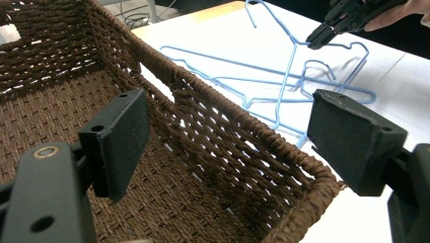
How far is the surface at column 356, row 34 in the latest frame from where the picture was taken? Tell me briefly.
Depth: 56.9 centimeters.
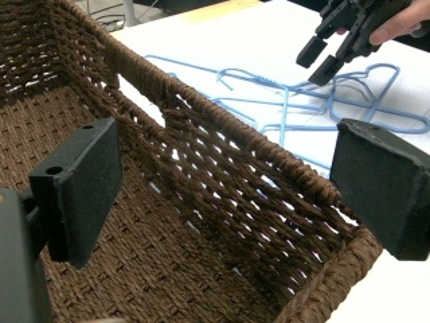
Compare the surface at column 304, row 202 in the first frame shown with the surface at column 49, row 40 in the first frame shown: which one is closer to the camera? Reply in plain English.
the surface at column 304, row 202 in the first frame shown
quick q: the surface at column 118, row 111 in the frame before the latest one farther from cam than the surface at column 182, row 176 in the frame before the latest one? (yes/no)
no
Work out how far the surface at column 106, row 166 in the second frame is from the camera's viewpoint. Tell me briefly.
9.4 centimeters.
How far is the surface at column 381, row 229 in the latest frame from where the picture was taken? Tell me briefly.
8.3 centimeters or so.
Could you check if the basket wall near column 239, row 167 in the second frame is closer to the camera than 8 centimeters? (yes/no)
no
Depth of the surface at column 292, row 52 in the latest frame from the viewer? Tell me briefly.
Around 48.4 centimeters.
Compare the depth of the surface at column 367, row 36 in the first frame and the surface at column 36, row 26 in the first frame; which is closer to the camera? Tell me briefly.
the surface at column 36, row 26 in the first frame
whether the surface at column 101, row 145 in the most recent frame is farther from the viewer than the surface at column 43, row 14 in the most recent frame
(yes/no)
no
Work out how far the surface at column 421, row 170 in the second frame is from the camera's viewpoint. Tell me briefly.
Approximately 7.1 centimeters.
